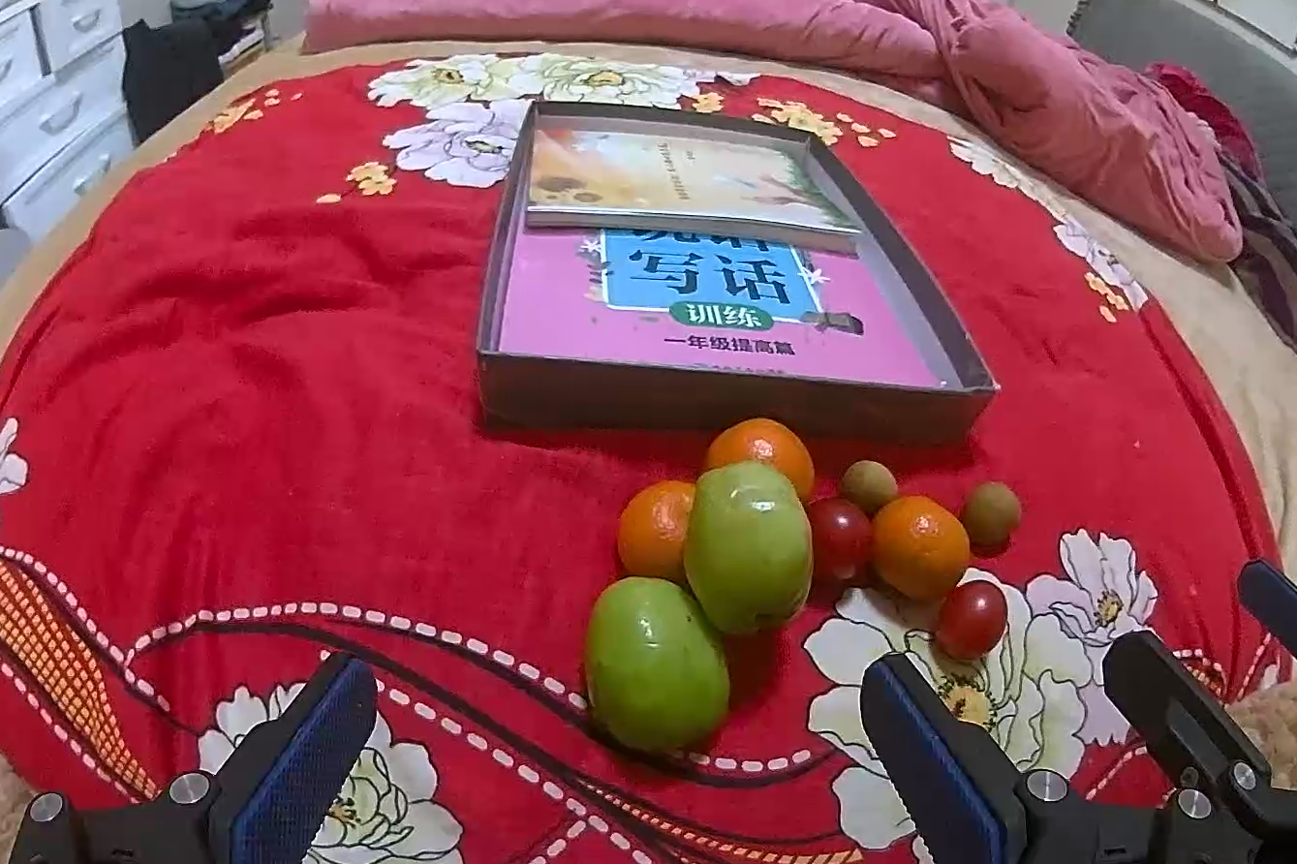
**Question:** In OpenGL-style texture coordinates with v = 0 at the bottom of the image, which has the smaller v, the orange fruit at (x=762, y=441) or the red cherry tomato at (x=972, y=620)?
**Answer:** the red cherry tomato

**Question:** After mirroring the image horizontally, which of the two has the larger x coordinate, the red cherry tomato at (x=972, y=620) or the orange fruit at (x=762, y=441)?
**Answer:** the orange fruit

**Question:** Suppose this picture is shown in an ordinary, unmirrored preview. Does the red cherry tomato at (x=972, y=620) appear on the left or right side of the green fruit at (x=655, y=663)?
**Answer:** right

